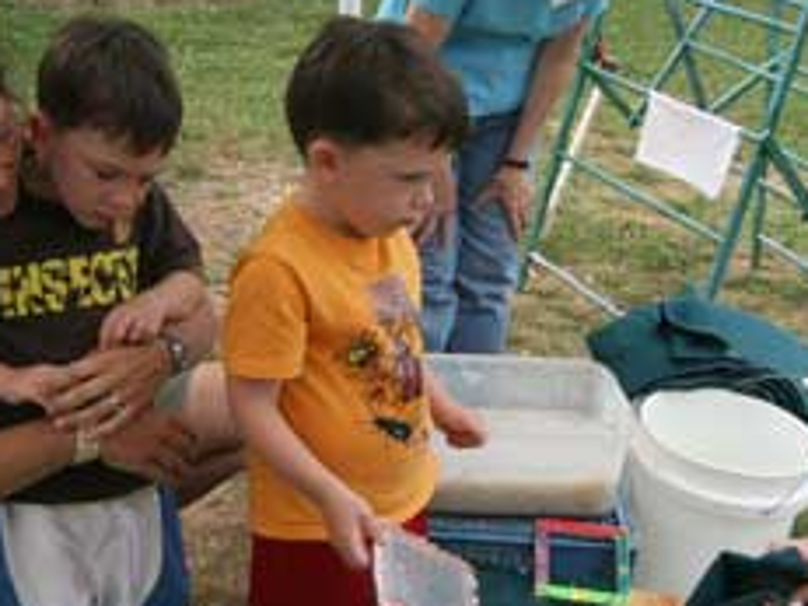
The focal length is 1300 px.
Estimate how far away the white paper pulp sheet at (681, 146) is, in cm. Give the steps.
Opposite edges: (639, 126), (732, 166)
Actual size ~ 26.7 cm
Size in the image = sqrt((732 - 639)**2 + (166 - 126)**2) = 101 px
Depth = focal length * actual size / size in the image = 1300 * 26.7 / 101 = 343.7 cm
